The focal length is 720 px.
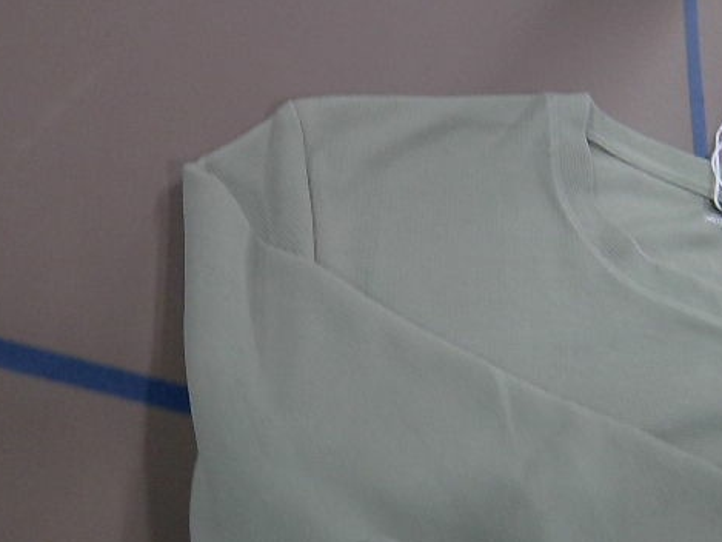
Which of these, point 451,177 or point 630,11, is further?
point 630,11

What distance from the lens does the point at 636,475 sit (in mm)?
315

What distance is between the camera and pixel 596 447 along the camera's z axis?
0.313m

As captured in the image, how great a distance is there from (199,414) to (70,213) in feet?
0.311

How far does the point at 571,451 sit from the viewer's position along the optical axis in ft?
1.010

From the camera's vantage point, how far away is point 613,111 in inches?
15.77

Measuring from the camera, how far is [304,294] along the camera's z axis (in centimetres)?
29.6

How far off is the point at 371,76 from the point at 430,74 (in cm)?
3.3

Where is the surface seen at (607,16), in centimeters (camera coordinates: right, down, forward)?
(14.6, -15.1, 43.0)

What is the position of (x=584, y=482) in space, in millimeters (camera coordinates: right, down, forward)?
(92, 87, 301)

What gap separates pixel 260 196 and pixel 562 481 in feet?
0.562

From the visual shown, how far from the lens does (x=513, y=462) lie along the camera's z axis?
291mm

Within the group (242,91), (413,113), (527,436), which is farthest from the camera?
(413,113)

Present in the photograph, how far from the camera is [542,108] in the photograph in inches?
15.01

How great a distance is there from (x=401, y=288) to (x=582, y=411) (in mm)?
95

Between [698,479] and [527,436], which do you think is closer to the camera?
[527,436]

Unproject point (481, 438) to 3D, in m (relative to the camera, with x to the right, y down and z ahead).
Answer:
(0.048, 0.067, 0.292)

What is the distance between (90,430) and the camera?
24.8 centimetres

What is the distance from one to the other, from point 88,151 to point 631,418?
0.261m

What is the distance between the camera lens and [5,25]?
29.6cm

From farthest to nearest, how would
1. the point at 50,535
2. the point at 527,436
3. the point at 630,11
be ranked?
the point at 630,11
the point at 527,436
the point at 50,535

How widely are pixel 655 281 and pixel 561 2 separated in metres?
0.174

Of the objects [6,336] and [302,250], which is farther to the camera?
[302,250]
